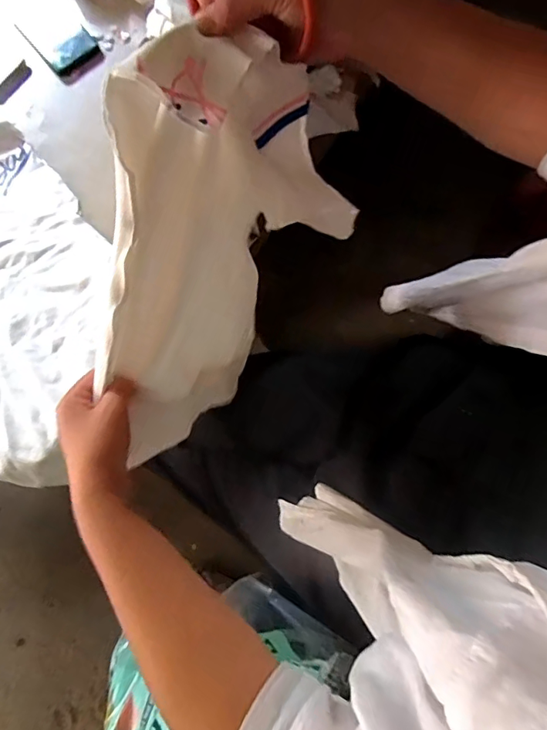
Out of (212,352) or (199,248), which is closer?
(199,248)

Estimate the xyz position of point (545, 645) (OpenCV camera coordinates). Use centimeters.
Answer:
(11.7, 12.0, 20.5)

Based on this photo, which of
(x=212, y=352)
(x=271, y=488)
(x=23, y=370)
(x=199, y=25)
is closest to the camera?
(x=199, y=25)

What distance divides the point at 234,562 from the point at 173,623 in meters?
0.619

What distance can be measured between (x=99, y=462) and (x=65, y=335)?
25.0 cm

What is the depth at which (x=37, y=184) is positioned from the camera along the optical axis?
1.988 feet

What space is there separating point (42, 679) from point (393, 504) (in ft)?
2.781

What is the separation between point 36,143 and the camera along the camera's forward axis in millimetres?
621

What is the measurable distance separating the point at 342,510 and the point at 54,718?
77.9 cm

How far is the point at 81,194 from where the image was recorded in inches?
23.84

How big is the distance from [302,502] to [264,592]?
155mm

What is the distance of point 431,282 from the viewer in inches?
18.87

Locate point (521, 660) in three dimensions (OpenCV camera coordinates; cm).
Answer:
(10.4, 12.4, 20.0)

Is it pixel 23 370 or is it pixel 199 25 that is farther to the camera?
pixel 23 370

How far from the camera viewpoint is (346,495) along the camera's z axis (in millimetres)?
505

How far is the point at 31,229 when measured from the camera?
0.591 m

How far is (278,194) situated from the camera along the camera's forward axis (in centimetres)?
38.4

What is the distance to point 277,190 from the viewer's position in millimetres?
381

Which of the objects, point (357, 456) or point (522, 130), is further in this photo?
point (357, 456)

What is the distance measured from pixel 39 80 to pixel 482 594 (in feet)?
2.609

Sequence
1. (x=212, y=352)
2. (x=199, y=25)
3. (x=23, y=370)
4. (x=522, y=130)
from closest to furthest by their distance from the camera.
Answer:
(x=199, y=25) < (x=522, y=130) < (x=212, y=352) < (x=23, y=370)

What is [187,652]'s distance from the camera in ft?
1.009

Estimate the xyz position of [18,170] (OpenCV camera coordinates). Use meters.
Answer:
(-0.341, -0.261, 0.613)
